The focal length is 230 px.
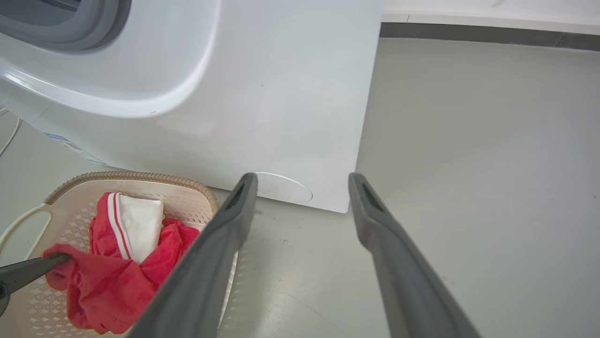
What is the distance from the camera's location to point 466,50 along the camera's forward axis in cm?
62.5

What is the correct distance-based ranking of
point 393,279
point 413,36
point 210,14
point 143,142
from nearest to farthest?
point 393,279 → point 210,14 → point 143,142 → point 413,36

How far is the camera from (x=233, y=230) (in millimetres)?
79

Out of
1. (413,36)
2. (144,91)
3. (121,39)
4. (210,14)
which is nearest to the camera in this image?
(210,14)

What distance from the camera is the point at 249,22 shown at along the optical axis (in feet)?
0.465

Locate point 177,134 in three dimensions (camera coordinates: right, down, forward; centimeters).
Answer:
(-15.3, -3.9, 29.3)

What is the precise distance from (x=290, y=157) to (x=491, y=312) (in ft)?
1.231

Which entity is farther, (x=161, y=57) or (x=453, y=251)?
(x=453, y=251)

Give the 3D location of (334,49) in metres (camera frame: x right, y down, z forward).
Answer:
(0.023, -0.073, 0.145)

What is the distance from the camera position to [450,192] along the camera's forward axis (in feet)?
1.406

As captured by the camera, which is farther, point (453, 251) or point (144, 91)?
point (453, 251)

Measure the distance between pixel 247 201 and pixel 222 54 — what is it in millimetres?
127

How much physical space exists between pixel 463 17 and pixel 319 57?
2.266 feet

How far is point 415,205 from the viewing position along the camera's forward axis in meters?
0.425

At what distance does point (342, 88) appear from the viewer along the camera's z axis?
16.9 centimetres

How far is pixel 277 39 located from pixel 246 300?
387mm

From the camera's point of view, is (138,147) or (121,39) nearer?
(121,39)

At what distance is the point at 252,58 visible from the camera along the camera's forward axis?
164mm

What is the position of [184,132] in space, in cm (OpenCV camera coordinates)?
(-13.9, -4.1, 28.2)

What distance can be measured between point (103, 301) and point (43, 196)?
1.493ft

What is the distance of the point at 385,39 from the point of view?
694mm

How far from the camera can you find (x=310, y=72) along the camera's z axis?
0.164 m

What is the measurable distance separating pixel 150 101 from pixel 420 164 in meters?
0.473
